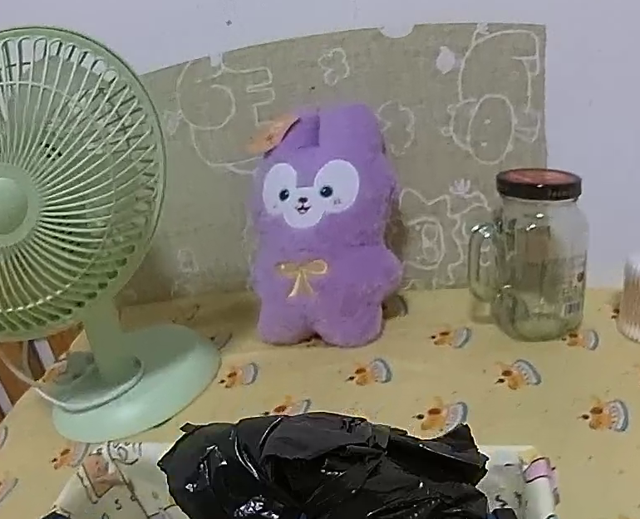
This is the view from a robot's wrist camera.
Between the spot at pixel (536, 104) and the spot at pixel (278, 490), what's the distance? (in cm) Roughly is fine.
The distance is about 46 centimeters.
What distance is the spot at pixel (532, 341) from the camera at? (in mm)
414 millimeters.
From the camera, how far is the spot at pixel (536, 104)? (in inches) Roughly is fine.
It's about 18 inches away.
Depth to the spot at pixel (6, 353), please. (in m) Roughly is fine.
I'd say 0.68 meters.
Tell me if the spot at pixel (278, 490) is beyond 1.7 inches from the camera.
Yes.
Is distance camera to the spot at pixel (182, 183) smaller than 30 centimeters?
No.
